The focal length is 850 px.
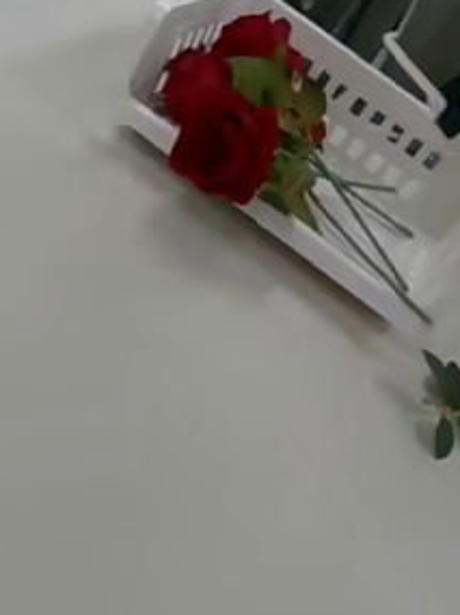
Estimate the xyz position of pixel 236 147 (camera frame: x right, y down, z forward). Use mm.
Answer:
(5, -129, 674)

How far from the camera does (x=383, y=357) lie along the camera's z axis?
0.734 metres

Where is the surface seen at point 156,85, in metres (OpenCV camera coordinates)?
(-0.070, -0.213, 0.800)

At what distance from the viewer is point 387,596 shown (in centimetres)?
54.3

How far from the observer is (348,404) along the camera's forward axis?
662 mm

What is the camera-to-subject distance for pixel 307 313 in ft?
2.357

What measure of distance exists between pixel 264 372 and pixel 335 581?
165mm

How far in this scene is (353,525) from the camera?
571mm

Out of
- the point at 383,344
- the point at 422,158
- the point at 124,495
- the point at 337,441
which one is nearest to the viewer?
the point at 124,495

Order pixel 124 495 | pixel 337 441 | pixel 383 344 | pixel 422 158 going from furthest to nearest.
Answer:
pixel 422 158, pixel 383 344, pixel 337 441, pixel 124 495

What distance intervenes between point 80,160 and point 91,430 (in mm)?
282

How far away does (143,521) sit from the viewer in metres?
0.486

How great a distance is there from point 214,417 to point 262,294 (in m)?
0.160

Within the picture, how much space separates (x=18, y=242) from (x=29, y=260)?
1.7cm

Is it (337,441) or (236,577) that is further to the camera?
(337,441)

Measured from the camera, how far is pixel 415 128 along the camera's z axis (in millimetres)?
910

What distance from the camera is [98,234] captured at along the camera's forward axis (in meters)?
0.649

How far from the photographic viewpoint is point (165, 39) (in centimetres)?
75.4

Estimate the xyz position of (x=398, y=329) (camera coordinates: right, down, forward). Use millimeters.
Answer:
(153, 19, 778)

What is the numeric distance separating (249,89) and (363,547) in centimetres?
41.4

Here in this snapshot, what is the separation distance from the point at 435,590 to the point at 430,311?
247mm

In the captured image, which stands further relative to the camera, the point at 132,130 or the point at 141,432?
the point at 132,130

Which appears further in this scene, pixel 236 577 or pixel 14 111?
pixel 14 111
